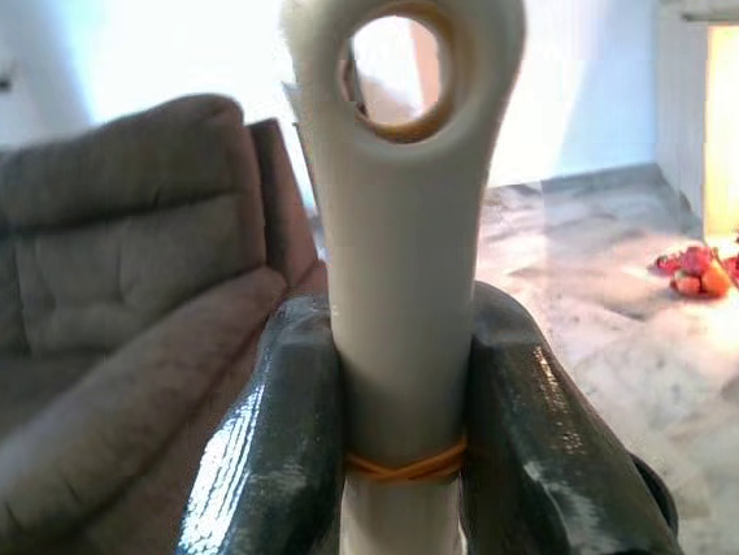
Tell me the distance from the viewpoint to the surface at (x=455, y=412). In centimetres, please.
7.7 centimetres.
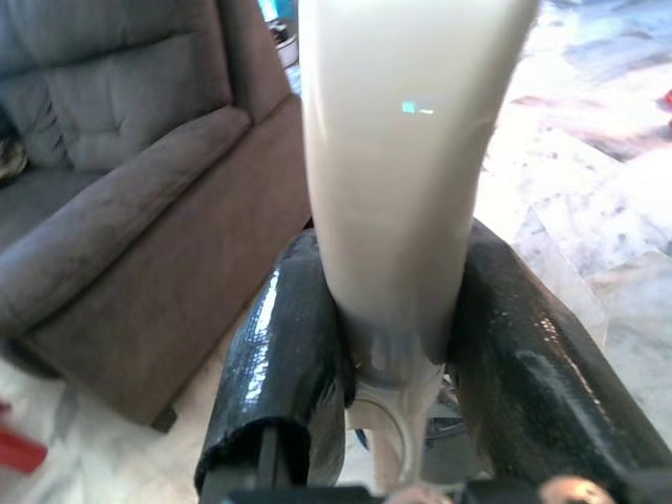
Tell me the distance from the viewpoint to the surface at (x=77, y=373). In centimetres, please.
83.8 centimetres.
